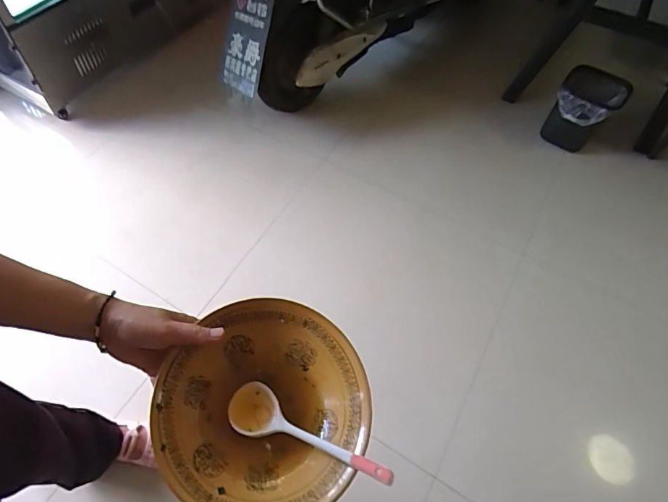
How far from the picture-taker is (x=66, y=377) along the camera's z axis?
39.06 inches

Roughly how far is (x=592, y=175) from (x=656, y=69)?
0.83 meters

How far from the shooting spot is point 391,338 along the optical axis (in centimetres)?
137.7

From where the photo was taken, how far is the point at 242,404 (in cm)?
43.4

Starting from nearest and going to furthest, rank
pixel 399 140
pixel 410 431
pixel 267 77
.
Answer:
pixel 410 431 → pixel 267 77 → pixel 399 140

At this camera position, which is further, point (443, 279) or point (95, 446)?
point (443, 279)

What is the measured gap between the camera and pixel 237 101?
64.13 inches

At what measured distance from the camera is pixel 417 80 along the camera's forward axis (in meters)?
1.98

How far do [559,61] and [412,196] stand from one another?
789mm

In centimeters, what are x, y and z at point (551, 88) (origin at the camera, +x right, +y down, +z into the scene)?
(87.4, -66.5, 179.1)

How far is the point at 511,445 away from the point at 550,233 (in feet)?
2.35

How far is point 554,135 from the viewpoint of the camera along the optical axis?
1.74 m

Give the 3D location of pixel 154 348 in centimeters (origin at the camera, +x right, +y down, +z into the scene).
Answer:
(-17.9, 9.6, 41.3)

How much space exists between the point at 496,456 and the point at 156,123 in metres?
1.58

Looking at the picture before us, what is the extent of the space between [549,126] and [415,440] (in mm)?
1310

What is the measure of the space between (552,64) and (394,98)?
61.2cm

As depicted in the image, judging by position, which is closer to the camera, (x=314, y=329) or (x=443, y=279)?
(x=314, y=329)

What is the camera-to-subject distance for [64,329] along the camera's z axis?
15.75 inches

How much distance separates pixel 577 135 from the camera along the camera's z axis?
1725 millimetres

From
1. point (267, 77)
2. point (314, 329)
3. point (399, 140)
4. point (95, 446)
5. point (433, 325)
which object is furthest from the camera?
point (399, 140)

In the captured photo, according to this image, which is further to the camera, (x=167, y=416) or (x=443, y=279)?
(x=443, y=279)

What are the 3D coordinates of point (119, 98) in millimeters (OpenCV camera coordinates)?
(-894, -633, 1680)

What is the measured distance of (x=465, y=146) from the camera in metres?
1.78
